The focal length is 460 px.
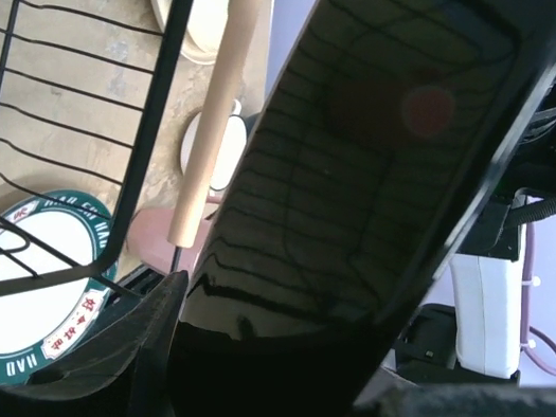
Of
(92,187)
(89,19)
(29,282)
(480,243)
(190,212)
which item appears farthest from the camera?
(92,187)

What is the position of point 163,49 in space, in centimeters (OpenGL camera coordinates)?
(-7.7, 10.6, -29.9)

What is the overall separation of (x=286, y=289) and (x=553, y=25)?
0.170ft

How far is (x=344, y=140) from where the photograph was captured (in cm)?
7.0

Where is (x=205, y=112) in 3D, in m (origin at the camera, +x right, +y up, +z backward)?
(-0.047, 0.062, -0.294)

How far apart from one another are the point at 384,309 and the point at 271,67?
0.799m

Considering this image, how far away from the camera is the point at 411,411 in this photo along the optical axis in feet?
0.105

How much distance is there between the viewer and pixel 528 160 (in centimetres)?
30.6

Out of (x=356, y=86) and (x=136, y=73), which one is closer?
(x=356, y=86)

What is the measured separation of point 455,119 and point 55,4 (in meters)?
0.410

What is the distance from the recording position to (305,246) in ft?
0.241

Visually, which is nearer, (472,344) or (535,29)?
(535,29)

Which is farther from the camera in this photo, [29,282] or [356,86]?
[29,282]

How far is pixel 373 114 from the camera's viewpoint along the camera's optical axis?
0.224 ft

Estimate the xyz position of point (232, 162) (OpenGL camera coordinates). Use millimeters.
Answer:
(-66, 66, -648)

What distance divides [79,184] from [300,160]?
0.442 m

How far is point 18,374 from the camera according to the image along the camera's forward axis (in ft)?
1.436

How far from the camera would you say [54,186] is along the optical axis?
1.419ft

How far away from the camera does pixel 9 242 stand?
396 millimetres

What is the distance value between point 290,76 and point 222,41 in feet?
0.775

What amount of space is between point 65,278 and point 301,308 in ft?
0.804

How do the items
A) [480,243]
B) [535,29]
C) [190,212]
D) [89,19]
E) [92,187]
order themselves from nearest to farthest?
[535,29] < [190,212] < [480,243] < [89,19] < [92,187]

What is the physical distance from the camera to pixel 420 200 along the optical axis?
6.6 centimetres
